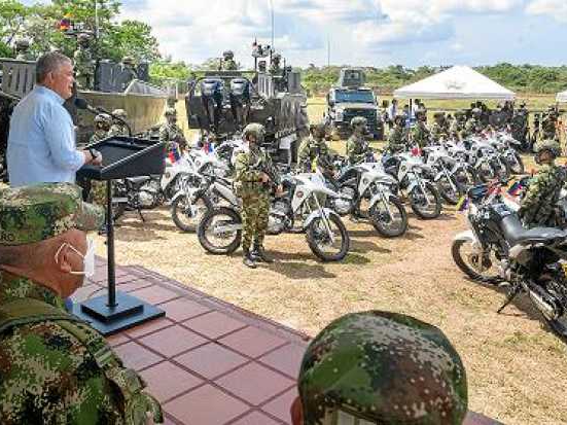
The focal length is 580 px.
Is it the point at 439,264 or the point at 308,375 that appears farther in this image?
the point at 439,264

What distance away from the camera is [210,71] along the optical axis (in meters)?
14.0

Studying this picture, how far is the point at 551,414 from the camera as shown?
3.56 m

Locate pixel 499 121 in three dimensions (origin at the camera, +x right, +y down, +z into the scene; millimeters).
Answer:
(7089, -2972, 19016)

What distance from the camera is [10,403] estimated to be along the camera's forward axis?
1.31 m

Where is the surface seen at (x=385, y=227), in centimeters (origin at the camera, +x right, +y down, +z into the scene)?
(133, 20, 758)

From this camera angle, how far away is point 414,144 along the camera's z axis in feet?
39.0

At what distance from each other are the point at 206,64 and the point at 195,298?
23.6m

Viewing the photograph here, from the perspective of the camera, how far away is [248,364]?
3372mm

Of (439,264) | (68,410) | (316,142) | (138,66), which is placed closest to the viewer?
(68,410)

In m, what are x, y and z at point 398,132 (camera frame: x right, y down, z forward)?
(2.15, -1.50, 10.81)

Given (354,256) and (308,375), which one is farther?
(354,256)

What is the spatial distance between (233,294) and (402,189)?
4.57 meters

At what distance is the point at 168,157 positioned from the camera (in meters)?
8.75

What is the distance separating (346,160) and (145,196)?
309cm

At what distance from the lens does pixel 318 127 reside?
8.10 meters

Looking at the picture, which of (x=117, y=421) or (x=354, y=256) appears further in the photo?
(x=354, y=256)

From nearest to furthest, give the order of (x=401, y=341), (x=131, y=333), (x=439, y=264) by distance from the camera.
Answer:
(x=401, y=341)
(x=131, y=333)
(x=439, y=264)

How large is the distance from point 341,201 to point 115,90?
6.05 meters

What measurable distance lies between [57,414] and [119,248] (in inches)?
224

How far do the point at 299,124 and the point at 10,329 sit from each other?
13952mm

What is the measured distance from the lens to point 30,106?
10.7 ft

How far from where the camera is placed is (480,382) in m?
3.88
